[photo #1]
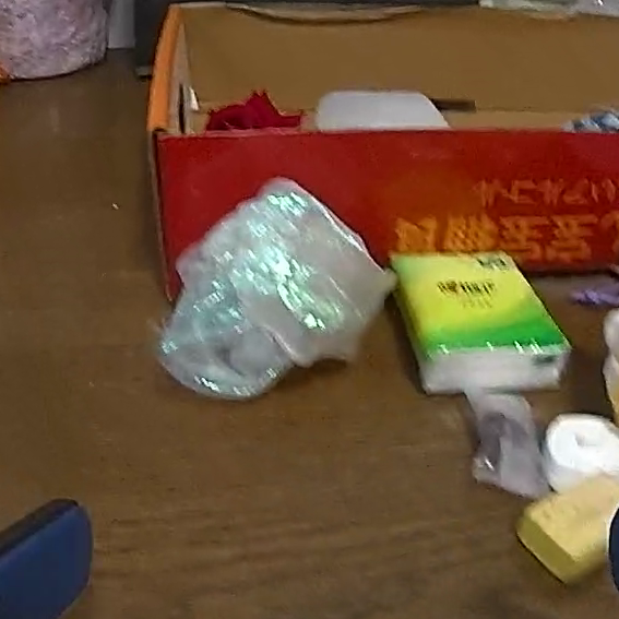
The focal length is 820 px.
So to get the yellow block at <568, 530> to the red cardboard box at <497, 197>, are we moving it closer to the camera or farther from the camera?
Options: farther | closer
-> farther
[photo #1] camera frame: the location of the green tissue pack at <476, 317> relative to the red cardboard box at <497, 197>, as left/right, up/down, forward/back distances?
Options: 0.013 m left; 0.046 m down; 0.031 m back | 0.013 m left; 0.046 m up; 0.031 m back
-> 0.013 m left; 0.046 m down; 0.031 m back
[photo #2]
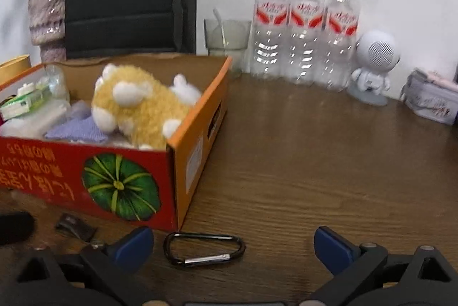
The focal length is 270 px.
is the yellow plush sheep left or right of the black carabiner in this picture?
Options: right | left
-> left
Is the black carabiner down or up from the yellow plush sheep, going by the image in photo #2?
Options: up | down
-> down
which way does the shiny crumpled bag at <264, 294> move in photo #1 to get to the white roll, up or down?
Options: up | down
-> down
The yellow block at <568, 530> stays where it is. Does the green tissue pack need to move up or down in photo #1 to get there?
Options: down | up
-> down
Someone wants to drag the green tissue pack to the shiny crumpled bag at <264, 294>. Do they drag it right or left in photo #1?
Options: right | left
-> left
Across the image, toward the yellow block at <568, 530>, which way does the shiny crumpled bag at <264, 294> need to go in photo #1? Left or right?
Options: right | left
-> right
